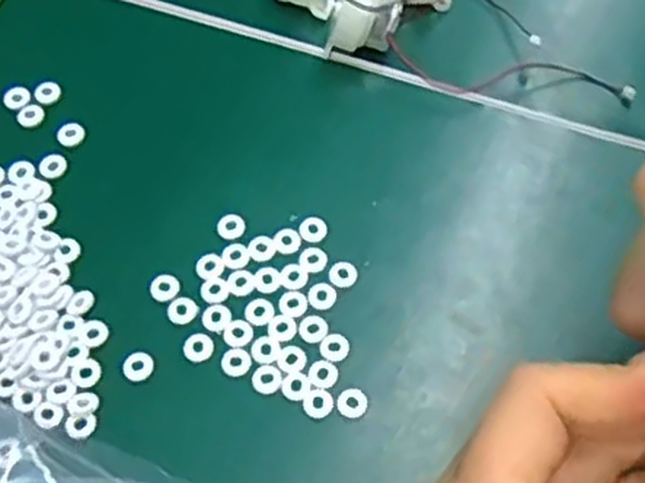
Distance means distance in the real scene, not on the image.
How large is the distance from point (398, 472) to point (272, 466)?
4.3 centimetres

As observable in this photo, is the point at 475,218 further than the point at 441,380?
Yes

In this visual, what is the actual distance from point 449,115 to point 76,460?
20.4cm

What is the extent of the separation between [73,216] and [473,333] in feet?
0.536

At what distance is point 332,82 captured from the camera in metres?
0.368

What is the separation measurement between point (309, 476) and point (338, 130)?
0.146 m

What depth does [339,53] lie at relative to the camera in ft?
1.213

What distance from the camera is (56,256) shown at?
0.326 metres

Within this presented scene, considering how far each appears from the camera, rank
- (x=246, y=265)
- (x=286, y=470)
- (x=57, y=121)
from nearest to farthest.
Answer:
(x=286, y=470), (x=246, y=265), (x=57, y=121)

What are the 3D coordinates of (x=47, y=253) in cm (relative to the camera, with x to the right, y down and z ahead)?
(-10.6, 0.5, 32.6)

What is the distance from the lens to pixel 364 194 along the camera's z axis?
343mm

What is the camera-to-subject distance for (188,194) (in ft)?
1.125

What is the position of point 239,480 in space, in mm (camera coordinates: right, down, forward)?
(-28, 82, 288)

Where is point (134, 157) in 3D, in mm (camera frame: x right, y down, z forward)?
(-78, -35, 352)

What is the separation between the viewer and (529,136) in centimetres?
35.5

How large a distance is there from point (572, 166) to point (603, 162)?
0.042 feet

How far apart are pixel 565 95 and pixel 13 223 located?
234 millimetres

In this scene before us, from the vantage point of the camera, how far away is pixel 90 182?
1.134 feet

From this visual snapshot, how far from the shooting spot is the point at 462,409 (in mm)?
302

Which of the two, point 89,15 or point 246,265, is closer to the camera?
point 246,265

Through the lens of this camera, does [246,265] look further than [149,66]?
No

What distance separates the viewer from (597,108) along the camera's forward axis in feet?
1.173

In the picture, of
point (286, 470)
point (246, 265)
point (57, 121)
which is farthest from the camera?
point (57, 121)
